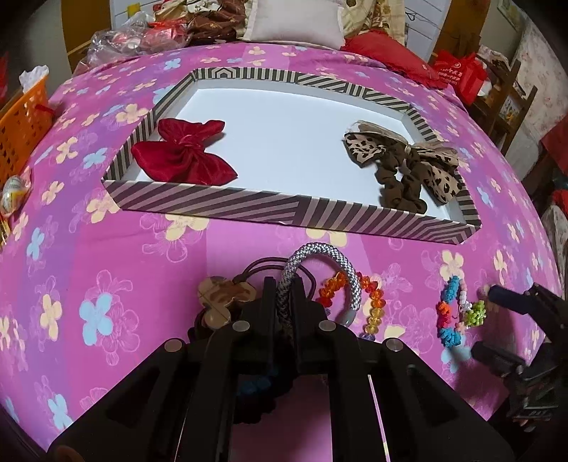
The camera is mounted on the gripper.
How far is pixel (156, 151) away from pixel (173, 140), in centimetres? -> 4.6 centimetres.
Locate the shallow brown-and-cream striped box with one point. Not visible? Then just say "null". -> (269, 208)
how far away is pixel (323, 220) from pixel (360, 178)
[centimetres] -> 7.9 centimetres.
What's the depth of the brown scrunchie seen at (408, 170) in this frame, in centimetres? Not visible? Then just say "null". -> 19.6 centimetres.
Find the red satin bow and give the pixel. Not visible? Then just say "null". -> (185, 154)
